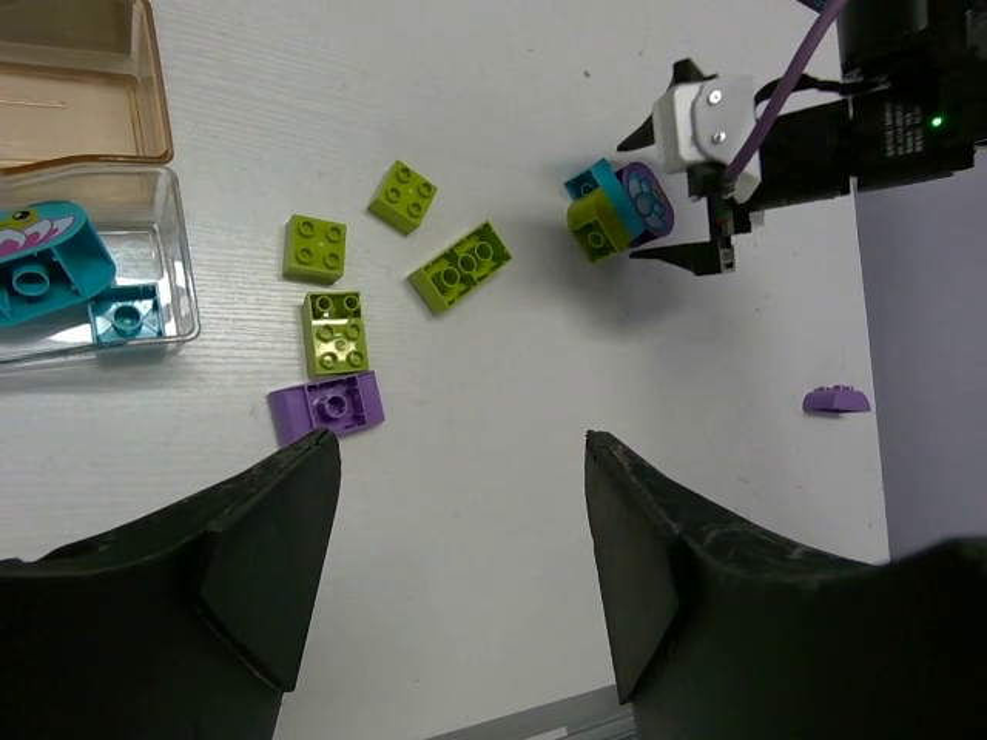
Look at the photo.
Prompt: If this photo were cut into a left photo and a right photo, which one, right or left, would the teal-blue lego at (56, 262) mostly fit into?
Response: left

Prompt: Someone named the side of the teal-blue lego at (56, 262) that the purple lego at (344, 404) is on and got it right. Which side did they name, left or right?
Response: right

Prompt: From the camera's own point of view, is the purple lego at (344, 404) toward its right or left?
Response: left

